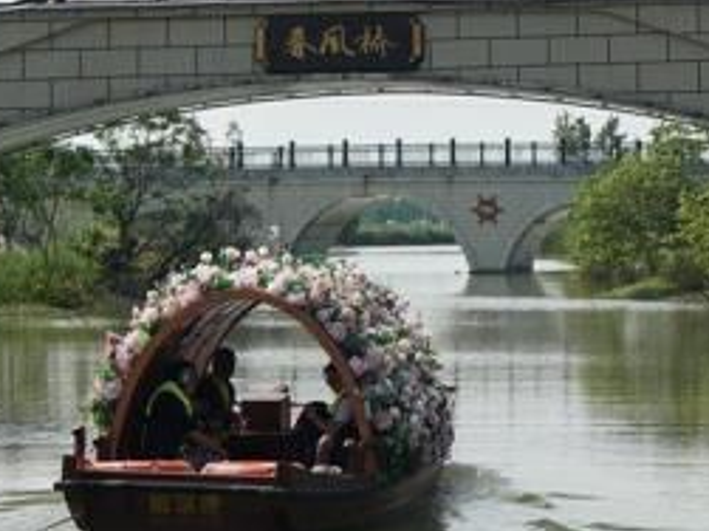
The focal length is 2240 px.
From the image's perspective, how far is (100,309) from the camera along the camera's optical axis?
1987 inches

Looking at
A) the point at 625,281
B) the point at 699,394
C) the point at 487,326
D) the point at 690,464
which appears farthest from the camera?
the point at 625,281

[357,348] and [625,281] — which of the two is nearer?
[357,348]

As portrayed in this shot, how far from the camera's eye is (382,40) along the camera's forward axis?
70.1 feet

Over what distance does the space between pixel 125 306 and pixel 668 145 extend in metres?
18.6

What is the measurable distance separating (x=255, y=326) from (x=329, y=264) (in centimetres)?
2873

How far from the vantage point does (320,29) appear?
21.5 meters

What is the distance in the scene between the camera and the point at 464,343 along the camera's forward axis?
37885 millimetres

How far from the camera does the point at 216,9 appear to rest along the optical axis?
2158 centimetres

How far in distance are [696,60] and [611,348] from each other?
15.6m

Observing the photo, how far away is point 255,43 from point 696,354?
14643 millimetres

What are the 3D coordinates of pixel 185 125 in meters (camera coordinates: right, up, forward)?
(-4.20, 3.46, 55.50)

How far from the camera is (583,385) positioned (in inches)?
1112

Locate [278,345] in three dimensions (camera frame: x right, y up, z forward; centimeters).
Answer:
(-128, -135, 3751)

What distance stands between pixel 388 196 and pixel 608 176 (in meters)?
15.8

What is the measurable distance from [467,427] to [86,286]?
29.7 m

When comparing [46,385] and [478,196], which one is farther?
[478,196]

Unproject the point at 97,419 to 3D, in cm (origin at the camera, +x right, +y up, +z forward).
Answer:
(-184, -110, 1595)

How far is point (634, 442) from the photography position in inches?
845

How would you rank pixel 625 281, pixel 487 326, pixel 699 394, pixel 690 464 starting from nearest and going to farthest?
pixel 690 464, pixel 699 394, pixel 487 326, pixel 625 281

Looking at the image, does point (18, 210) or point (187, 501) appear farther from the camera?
point (18, 210)

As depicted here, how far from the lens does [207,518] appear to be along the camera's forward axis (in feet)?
47.5

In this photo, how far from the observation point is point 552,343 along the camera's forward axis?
3773cm
